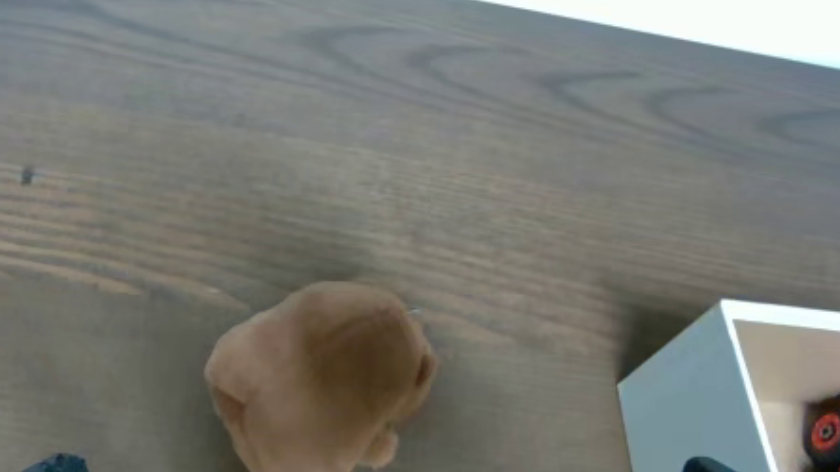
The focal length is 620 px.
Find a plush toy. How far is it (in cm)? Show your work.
Position in the image: (321, 369)
Opposite edges: (233, 443), (424, 334)
Size in the image = sqrt((424 - 233)^2 + (443 - 334)^2) = 220 px
Actual size: about 9.8 cm
Depth = focal length * actual size / size in the image = 620 * 9.8 / 220 = 27.6 cm
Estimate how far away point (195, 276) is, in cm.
36.2
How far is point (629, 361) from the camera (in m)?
0.38
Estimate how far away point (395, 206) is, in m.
0.41
